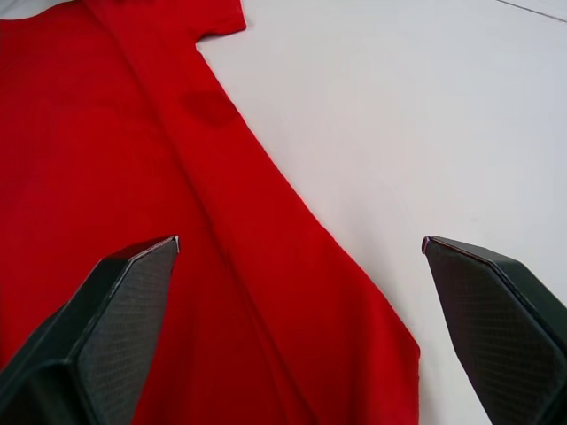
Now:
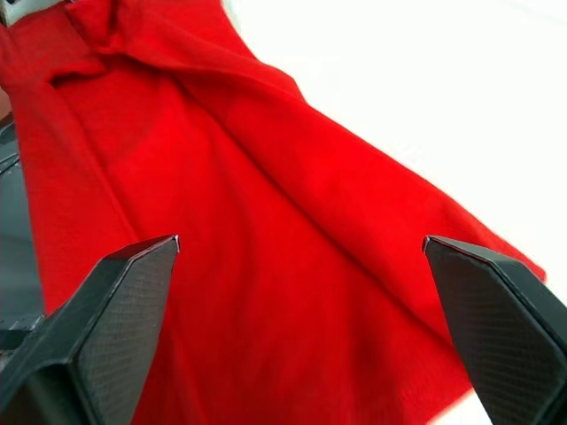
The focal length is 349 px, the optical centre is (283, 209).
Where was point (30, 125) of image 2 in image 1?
out of view
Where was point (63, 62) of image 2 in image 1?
out of view
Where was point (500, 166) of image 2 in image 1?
[375, 177]
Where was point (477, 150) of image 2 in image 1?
[354, 160]
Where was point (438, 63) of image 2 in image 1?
[329, 62]
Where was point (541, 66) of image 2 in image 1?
[436, 53]
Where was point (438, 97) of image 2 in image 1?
[322, 102]
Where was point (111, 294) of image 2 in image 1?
on the gripper
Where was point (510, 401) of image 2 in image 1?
on the gripper
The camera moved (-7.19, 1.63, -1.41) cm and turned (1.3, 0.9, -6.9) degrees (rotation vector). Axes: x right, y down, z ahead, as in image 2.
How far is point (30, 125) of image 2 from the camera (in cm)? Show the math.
In image 1: out of view, so can't triangulate
Estimated depth ≈ 21.0 cm
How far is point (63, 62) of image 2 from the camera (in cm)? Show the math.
In image 1: out of view, so can't triangulate
Estimated depth ≈ 24.2 cm
